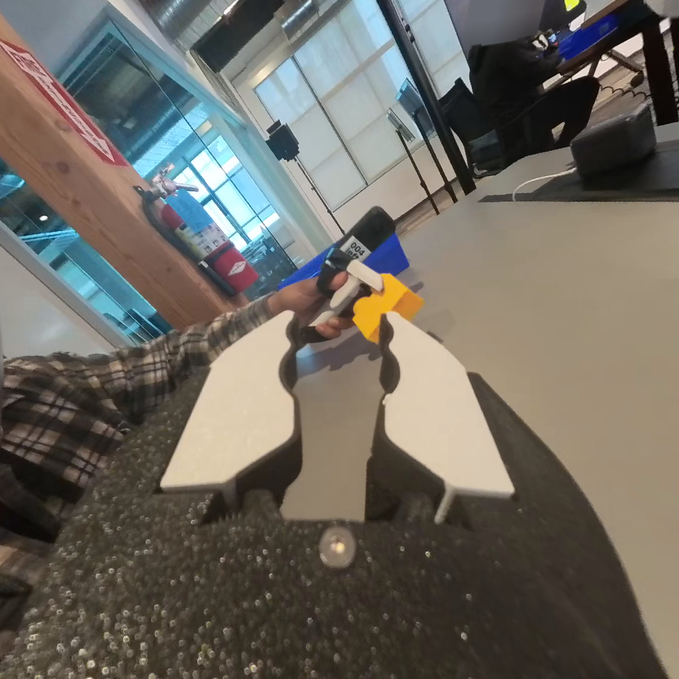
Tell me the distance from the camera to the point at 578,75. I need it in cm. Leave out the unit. 380.6
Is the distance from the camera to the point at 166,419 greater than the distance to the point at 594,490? No
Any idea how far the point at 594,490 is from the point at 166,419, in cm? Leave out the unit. 20.6
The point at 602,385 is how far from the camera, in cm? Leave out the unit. 20.1
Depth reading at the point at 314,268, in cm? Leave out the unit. 77.7
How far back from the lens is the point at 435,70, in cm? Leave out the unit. 427.3
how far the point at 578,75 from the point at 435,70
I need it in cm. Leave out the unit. 178.9
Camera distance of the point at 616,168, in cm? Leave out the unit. 41.6
